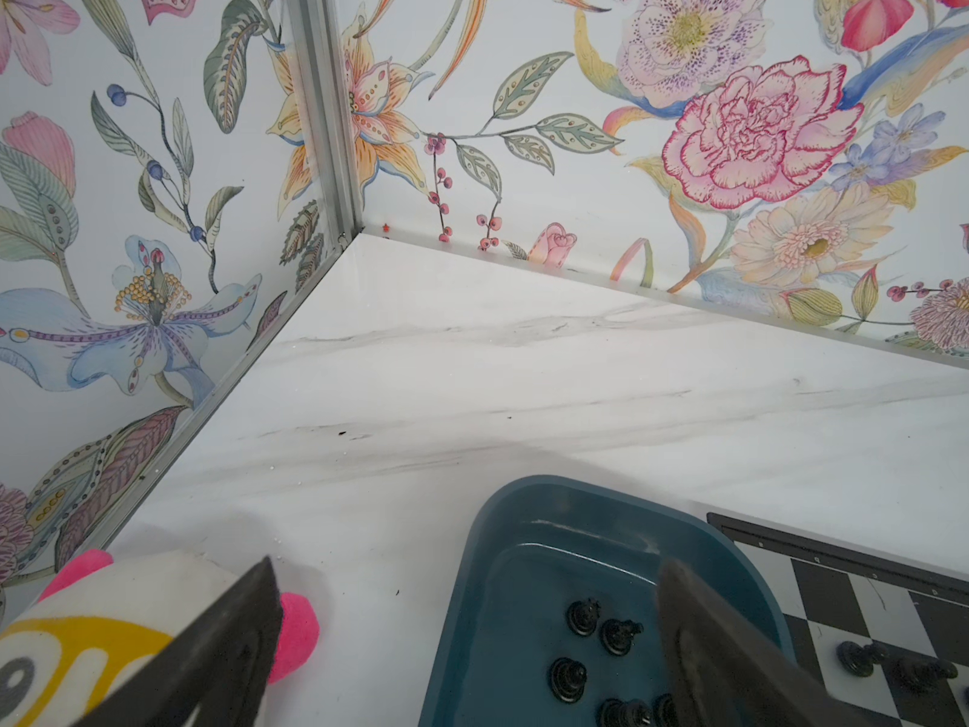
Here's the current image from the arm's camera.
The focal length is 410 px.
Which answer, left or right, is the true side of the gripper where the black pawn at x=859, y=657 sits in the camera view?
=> Right.
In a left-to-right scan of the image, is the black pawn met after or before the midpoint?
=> After.
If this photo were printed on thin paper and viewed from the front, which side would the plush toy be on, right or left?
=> Left.
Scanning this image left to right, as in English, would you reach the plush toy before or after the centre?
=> Before.
